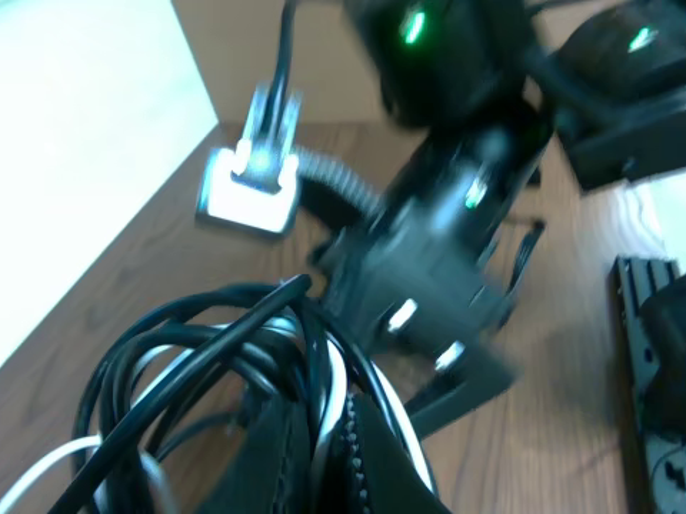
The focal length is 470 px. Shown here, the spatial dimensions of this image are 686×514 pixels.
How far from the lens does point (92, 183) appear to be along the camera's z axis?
712mm

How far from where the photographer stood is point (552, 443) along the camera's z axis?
0.432 m

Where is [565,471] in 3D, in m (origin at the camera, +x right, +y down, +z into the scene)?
(0.195, 0.189, 0.413)

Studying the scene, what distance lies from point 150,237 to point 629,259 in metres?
0.680

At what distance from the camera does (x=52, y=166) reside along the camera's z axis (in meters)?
0.643

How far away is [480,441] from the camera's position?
44.2 cm

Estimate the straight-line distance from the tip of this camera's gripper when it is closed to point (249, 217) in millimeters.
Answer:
110

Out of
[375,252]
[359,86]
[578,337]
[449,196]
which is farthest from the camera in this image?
[359,86]

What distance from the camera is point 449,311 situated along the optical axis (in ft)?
0.478

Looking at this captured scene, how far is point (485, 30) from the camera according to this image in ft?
0.592

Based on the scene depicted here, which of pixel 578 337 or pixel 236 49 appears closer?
pixel 578 337

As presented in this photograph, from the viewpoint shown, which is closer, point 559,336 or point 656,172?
point 656,172

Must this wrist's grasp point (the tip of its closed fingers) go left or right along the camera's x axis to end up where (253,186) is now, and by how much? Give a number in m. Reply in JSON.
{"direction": "left", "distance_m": 0.031}

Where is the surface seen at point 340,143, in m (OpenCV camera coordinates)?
(-0.005, -0.214, 0.877)

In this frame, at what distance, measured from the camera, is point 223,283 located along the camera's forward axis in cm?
64.9

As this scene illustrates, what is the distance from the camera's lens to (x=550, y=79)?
0.636 feet

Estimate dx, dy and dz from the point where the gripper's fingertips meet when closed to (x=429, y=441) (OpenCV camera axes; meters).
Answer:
(0.088, 0.144, 0.354)

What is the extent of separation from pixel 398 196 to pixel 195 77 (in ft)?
2.814

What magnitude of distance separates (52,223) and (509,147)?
0.661 m

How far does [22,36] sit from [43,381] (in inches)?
17.80

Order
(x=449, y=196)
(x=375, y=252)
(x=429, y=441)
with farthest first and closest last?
1. (x=429, y=441)
2. (x=449, y=196)
3. (x=375, y=252)

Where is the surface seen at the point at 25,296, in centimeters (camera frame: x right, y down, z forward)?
(-44.1, 5.4, 61.9)

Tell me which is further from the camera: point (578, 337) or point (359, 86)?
point (359, 86)

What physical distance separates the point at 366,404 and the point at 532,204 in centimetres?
65.3

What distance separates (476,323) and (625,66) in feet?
0.417

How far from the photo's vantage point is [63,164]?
66.0 cm

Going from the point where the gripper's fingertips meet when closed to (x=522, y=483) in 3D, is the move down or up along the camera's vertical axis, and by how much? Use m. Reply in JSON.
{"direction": "down", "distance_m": 0.165}
